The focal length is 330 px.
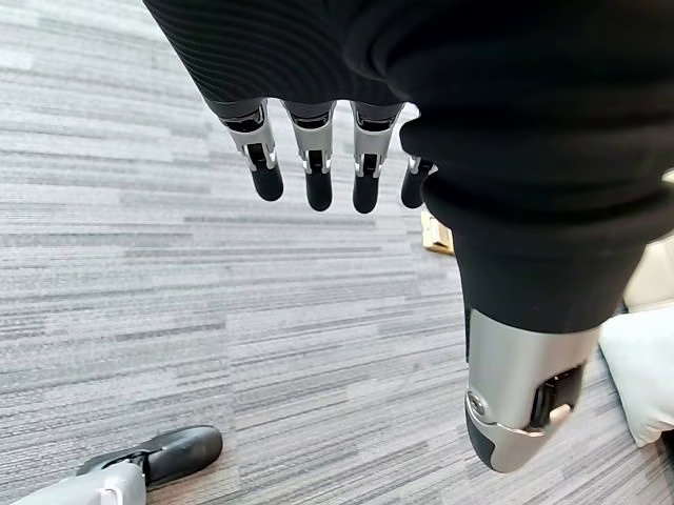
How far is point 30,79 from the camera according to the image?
1.874ft

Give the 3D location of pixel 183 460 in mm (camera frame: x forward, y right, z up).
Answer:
(479, -235, -277)

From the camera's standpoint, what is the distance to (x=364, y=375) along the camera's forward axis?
2.212 feet

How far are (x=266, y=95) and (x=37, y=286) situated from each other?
1.967 ft

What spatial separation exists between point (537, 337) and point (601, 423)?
126.3cm

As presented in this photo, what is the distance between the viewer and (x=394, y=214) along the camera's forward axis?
847mm

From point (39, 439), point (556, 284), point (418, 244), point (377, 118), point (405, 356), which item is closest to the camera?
point (556, 284)

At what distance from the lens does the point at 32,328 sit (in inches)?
18.70

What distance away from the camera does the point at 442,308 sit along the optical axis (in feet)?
2.703

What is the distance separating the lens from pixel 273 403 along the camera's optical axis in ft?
1.906

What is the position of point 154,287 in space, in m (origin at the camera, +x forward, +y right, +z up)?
(0.555, -0.322, -0.029)

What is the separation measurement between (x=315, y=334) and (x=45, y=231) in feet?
1.555

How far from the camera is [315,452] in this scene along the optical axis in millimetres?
590

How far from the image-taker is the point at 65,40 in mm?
617

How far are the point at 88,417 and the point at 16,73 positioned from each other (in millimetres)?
605

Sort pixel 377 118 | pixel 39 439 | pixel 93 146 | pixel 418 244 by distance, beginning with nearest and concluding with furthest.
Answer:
1. pixel 377 118
2. pixel 39 439
3. pixel 93 146
4. pixel 418 244

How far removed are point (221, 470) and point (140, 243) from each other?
400 millimetres

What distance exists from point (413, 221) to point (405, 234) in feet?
0.169

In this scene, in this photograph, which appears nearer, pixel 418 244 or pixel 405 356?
pixel 405 356

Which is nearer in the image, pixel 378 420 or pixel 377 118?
pixel 377 118

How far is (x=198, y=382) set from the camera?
0.542 m

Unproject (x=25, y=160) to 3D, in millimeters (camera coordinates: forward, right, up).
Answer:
(533, -523, 181)

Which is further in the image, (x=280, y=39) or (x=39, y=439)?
(x=39, y=439)
